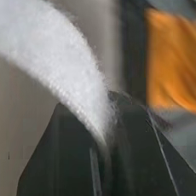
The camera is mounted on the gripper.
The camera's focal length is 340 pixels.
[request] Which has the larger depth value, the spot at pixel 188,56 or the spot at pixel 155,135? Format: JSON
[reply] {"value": "spot at pixel 188,56"}
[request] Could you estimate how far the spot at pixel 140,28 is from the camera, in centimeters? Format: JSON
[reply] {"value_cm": 95.7}
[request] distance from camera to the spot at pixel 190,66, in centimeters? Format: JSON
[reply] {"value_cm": 98.8}
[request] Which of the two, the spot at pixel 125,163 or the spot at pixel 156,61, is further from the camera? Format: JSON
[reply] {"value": "spot at pixel 156,61"}
